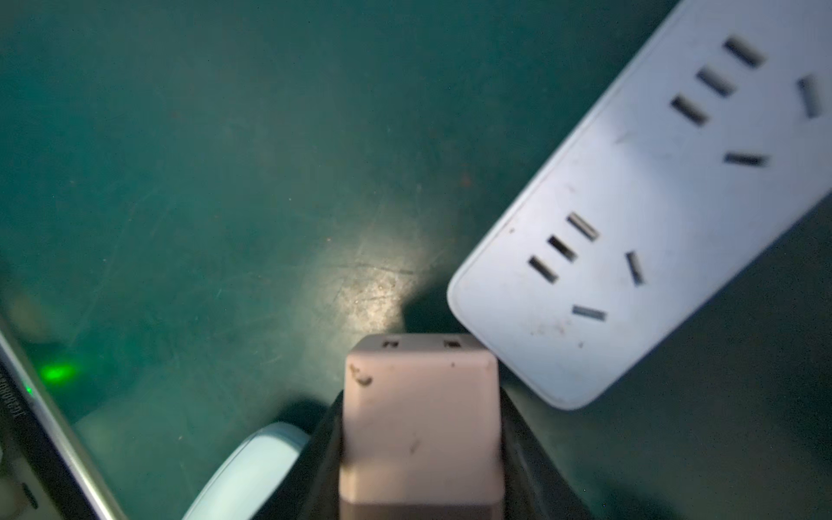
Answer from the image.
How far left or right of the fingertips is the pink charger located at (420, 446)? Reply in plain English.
The off-center distance of the pink charger located at (420, 446) from the gripper centerline is 0.001 m right.
